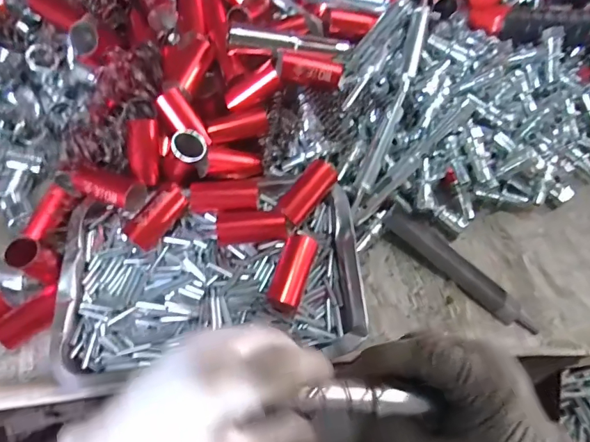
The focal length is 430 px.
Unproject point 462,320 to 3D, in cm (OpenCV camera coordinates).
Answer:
(14.8, 8.9, 38.1)

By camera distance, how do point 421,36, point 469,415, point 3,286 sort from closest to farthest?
point 469,415
point 3,286
point 421,36

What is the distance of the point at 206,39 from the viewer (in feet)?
1.468

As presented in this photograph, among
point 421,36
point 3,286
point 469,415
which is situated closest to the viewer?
point 469,415

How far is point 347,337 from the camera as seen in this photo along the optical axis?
1.131ft

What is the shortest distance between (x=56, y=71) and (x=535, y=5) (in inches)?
20.37

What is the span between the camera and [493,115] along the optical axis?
1.396ft

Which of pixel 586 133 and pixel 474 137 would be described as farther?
pixel 586 133

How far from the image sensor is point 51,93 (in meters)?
0.451

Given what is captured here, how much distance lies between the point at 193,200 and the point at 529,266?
1.049 feet

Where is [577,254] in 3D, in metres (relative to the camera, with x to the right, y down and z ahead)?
(0.269, 0.032, 0.409)

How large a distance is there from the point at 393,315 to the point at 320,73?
240mm

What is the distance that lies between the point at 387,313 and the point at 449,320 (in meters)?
0.054

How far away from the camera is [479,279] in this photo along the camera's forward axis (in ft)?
1.297

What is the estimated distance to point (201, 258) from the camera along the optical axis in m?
0.396

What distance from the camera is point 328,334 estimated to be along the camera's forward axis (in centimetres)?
36.1

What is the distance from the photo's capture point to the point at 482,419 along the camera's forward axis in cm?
22.4

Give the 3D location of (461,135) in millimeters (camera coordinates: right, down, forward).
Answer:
(161, -83, 414)

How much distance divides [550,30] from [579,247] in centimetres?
21.8

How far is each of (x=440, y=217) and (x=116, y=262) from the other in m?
0.309

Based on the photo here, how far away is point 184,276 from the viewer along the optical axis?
38.8 cm

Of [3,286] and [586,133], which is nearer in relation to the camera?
[3,286]

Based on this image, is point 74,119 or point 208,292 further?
point 74,119
